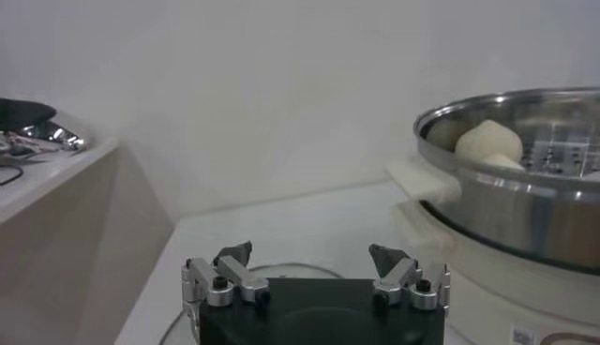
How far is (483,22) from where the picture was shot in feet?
1.89

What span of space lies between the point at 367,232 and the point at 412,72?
1.074 ft

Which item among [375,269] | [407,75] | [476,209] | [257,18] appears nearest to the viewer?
[476,209]

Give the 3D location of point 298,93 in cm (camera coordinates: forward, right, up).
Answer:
(61.4, -0.7, 16.0)

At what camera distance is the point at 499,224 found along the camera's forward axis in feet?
0.81

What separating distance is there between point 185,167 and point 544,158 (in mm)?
627

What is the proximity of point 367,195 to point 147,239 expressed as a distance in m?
0.53

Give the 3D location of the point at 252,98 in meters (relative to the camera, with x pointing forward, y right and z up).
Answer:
(0.614, -0.098, 0.148)

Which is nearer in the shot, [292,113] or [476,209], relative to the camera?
[476,209]

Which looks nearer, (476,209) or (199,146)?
(476,209)

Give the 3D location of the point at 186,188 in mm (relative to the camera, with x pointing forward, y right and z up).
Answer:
(687, -258, -34)

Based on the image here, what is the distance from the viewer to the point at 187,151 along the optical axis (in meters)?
0.65

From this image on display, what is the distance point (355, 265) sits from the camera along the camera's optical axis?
0.48m

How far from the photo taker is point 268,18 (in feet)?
1.82

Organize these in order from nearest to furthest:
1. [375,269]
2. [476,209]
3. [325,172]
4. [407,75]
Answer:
[476,209]
[375,269]
[407,75]
[325,172]

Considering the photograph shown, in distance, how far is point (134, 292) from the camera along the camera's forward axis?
788 mm

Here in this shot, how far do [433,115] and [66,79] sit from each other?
0.65m

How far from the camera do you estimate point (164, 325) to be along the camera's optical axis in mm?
428

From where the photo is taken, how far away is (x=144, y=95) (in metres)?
0.60

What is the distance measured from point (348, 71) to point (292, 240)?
339mm

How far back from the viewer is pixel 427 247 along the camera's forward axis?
0.31 metres

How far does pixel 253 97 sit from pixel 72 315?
0.76m

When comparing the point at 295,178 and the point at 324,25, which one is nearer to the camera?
the point at 324,25
